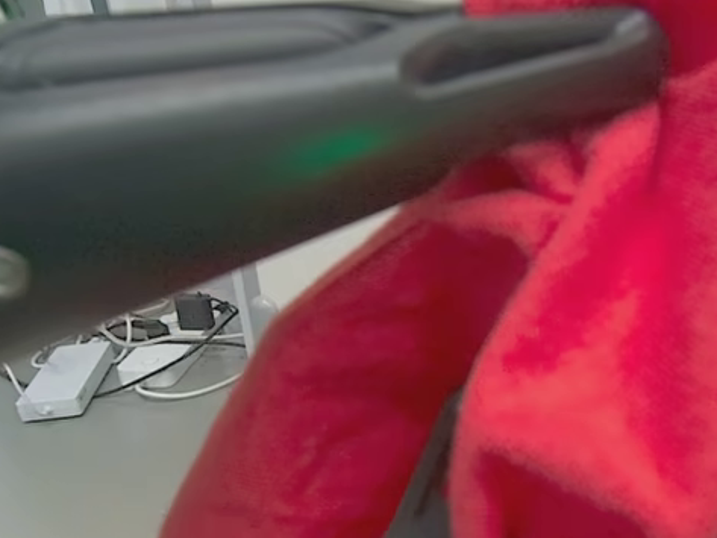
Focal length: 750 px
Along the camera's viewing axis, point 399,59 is 69 millimeters out.
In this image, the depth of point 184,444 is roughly 1107 millimeters.
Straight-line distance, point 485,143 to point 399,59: 11 millimeters.
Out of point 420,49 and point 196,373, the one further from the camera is point 196,373.
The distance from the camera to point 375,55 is 70 millimeters.
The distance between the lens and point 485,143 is 72 millimeters.
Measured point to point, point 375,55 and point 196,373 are 1296 millimeters apart.
